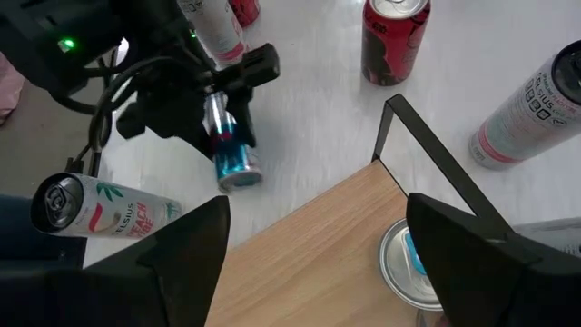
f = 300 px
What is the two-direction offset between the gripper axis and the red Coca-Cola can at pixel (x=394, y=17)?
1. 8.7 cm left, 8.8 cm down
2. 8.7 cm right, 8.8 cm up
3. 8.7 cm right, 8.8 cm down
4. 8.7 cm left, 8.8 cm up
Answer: 2.
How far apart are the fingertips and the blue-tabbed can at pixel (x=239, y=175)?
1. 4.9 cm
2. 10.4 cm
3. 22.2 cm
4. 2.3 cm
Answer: 3.
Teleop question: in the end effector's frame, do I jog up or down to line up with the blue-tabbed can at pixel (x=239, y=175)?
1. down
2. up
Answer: 1.
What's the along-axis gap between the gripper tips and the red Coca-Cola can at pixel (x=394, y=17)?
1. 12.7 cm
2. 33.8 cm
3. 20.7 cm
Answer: 3.
